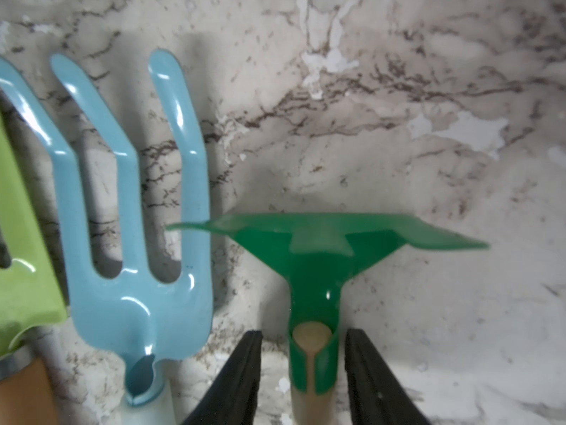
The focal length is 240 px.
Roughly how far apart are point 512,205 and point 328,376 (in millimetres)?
87

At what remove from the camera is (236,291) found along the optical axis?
0.332 feet

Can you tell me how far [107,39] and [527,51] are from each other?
14.1 centimetres

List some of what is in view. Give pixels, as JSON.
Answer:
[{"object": "dark green wooden-handled rake", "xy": [315, 236]}]

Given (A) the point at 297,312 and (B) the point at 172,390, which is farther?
(B) the point at 172,390

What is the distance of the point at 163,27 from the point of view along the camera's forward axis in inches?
3.31

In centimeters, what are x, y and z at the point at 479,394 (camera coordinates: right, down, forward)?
(8.4, 7.2, 9.6)

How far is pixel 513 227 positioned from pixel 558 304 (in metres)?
0.035

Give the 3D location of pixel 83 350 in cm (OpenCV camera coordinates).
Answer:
(-9.4, 6.1, 11.9)

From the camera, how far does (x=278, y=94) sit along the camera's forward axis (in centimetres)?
8.3

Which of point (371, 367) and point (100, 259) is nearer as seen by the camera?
point (371, 367)

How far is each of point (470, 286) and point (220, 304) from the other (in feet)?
0.331

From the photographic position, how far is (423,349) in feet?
0.312

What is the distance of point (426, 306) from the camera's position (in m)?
0.091

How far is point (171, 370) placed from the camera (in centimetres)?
11.5

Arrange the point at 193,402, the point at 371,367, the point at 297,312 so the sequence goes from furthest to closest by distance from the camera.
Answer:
the point at 193,402 > the point at 297,312 > the point at 371,367

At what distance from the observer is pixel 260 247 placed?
0.292 feet

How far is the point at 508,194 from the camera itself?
0.079m
